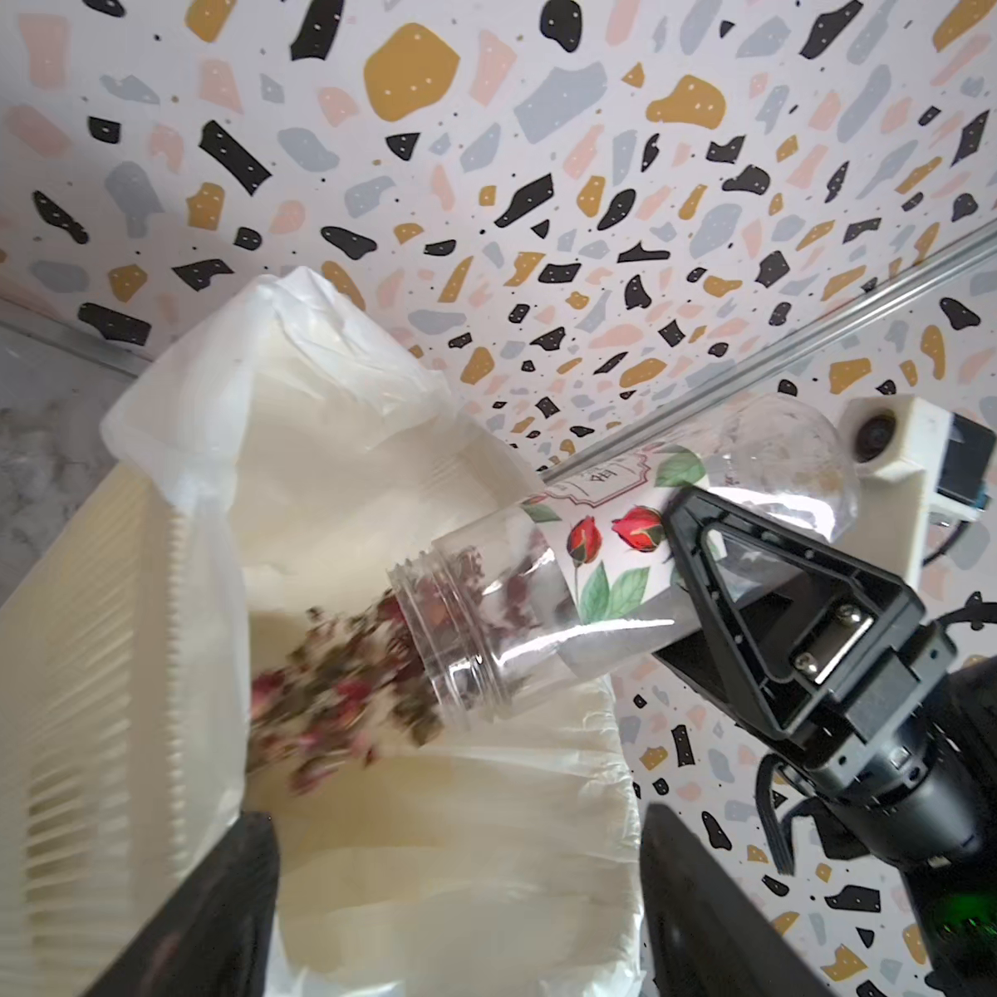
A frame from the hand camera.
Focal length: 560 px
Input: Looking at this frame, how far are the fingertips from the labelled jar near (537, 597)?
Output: about 7.9 centimeters
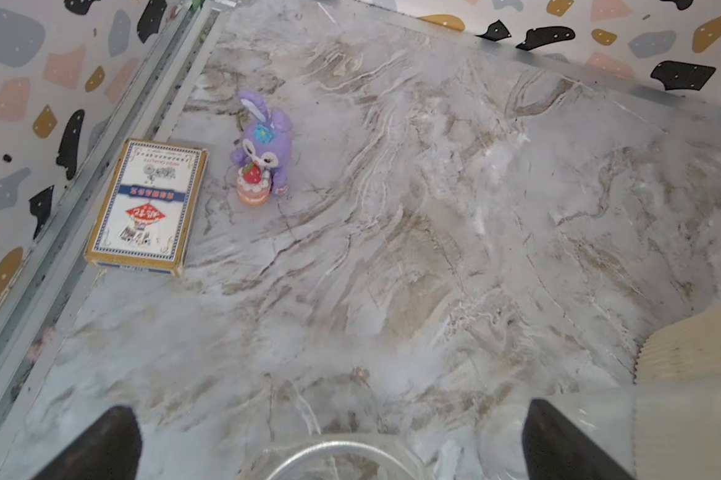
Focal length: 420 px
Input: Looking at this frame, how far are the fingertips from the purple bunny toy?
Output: about 21.5 centimeters
